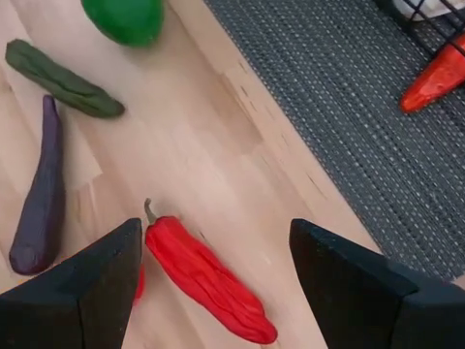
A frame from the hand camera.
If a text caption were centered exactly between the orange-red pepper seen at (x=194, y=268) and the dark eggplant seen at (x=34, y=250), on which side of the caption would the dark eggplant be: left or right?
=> left
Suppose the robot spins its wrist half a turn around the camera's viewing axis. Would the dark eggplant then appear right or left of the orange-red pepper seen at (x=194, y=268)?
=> right
